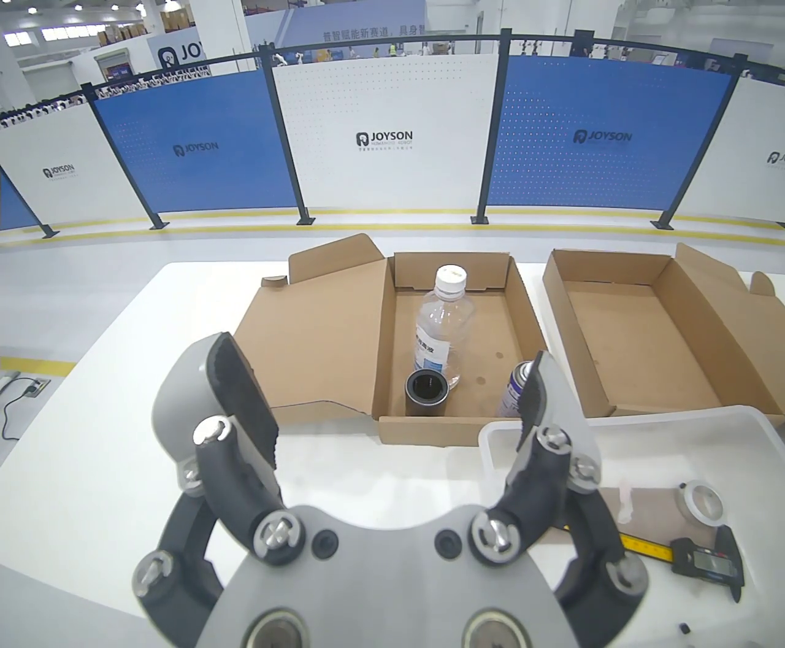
> In the real world, how wide is the short black metal cylinder?
5.0 centimetres
> How far off is the white cap from whoever took this picture?
28.6 centimetres
> What's the depth to the yellow-and-black digital caliper?
25.1 centimetres
